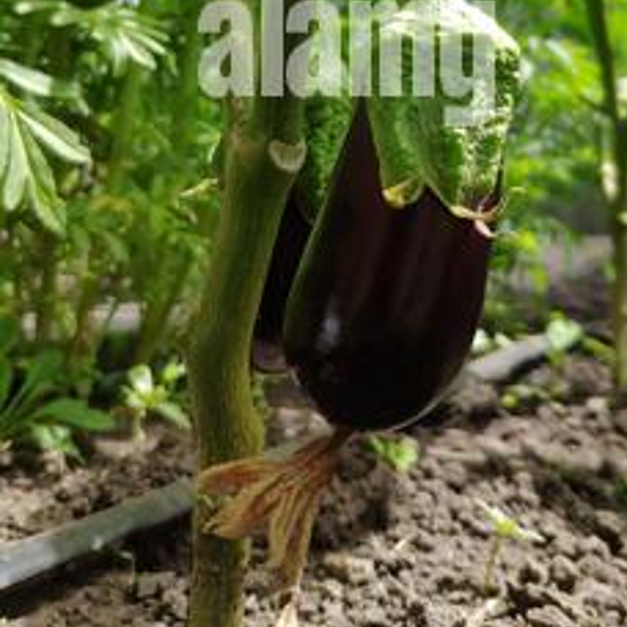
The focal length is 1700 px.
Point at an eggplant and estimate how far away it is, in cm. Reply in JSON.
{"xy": [383, 298], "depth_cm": 51.1}
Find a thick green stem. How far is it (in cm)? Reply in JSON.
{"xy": [229, 389], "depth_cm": 55.7}
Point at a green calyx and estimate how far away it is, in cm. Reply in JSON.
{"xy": [427, 20], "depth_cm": 50.4}
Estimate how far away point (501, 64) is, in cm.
51.0
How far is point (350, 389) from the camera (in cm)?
51.8
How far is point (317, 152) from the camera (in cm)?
56.4
